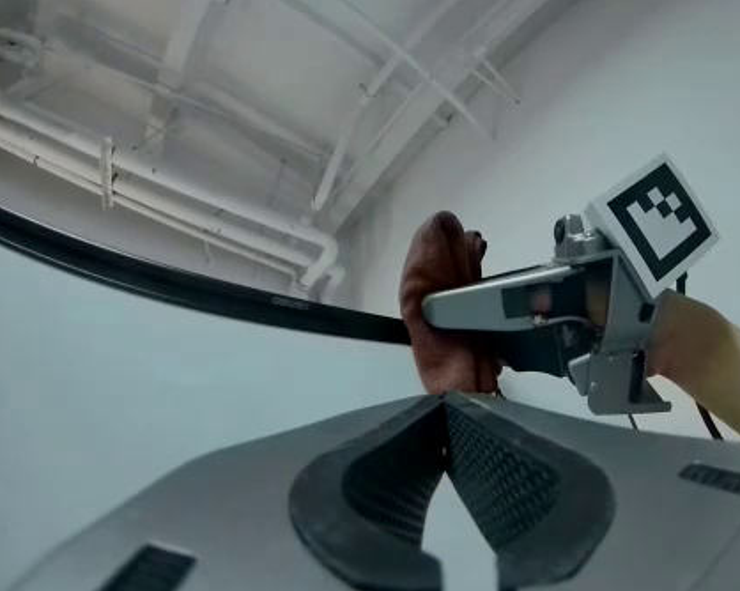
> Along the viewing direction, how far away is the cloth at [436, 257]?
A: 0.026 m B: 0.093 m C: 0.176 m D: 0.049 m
C
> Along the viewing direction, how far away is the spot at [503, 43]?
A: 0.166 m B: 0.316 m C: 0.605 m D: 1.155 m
D
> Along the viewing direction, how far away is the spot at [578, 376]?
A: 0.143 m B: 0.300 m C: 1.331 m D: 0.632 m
A
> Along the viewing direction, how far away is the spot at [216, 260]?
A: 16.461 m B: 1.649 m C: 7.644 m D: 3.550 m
B
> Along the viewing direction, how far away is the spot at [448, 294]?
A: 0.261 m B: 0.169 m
B
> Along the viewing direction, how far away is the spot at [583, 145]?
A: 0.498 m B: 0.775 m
B
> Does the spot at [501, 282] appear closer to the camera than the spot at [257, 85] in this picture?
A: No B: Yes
B
